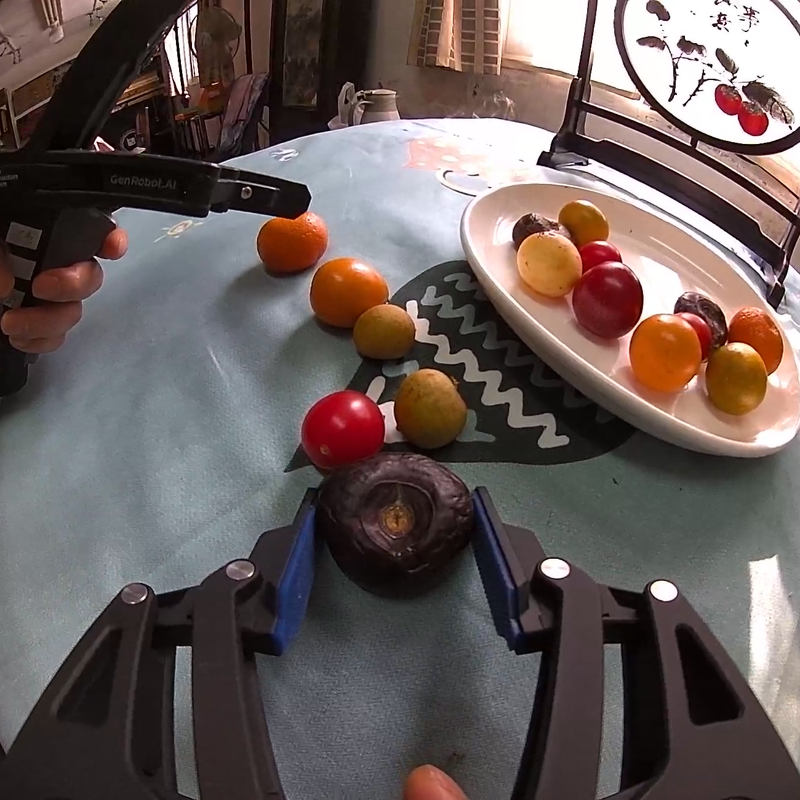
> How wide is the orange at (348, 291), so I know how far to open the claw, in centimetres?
3.6 cm
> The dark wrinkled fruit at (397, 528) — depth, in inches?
4.1 in
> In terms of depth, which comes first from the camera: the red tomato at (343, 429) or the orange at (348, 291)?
The red tomato
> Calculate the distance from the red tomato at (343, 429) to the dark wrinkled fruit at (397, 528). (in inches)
1.5 in
